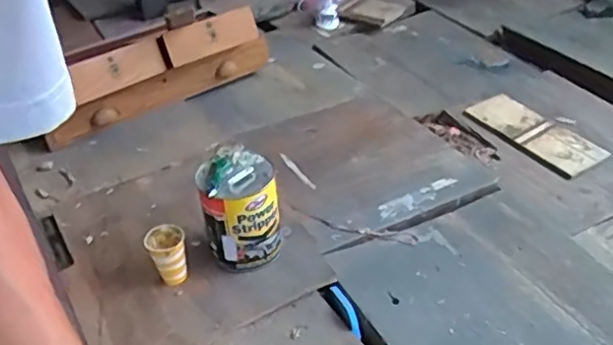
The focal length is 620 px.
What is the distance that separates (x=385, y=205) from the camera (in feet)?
5.03

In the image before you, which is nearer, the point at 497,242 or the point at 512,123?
the point at 497,242

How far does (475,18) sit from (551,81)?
58.9cm

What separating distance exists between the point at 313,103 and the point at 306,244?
740 mm

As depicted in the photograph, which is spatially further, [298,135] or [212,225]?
[298,135]

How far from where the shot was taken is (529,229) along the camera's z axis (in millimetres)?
1499

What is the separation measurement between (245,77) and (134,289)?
98.0cm

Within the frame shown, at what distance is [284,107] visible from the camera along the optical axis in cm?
202.8

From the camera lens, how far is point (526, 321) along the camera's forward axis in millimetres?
1268

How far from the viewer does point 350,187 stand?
1.63 meters

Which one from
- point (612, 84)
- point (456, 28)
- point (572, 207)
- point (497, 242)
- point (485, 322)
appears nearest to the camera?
point (485, 322)

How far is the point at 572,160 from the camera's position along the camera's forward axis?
5.623 feet

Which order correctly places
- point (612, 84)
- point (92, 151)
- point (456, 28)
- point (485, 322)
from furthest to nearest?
1. point (456, 28)
2. point (612, 84)
3. point (92, 151)
4. point (485, 322)

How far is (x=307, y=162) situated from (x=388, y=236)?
381 millimetres

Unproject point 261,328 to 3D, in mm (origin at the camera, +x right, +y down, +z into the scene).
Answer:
(-91, 316, 1248)

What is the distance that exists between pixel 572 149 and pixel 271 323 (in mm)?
1028

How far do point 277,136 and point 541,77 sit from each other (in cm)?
96.4

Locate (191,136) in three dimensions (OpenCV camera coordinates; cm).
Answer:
(-33.9, -10.6, 182.2)

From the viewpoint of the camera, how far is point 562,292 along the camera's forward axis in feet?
4.37

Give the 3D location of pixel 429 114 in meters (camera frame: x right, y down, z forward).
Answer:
(0.400, -0.188, 2.012)

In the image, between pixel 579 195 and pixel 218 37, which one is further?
pixel 218 37

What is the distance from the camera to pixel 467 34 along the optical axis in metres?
2.40

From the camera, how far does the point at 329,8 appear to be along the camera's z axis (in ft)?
8.20
